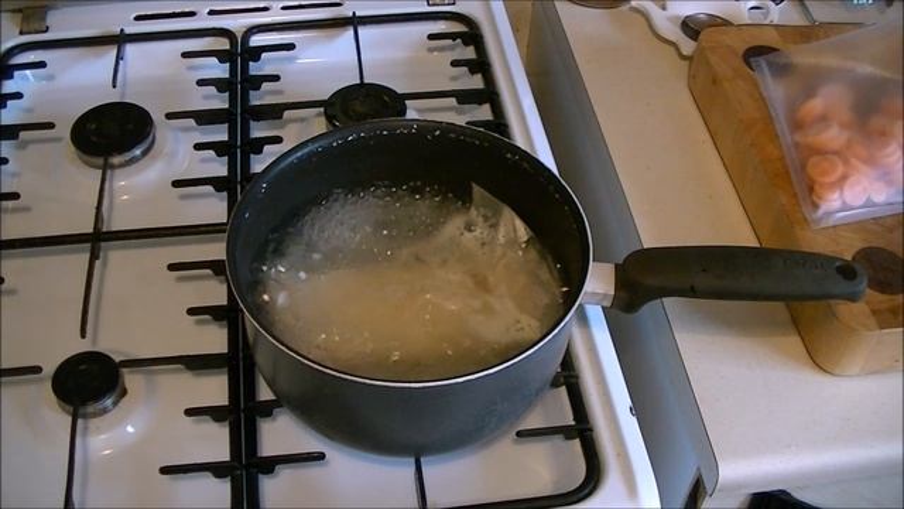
What is the maximum extent of the metal saucepan?
36.9 cm

Check whether the width of the metal saucepan is under 31 cm. (yes/no)
Yes

Say the depth of the metal saucepan.
85.2 cm

Tell me the width of the burner cap located at (x=113, y=135) in the real world.
5.8 cm

What distance is the clear plastic bag located at (x=841, y=122) from the camera at?
88.3 cm

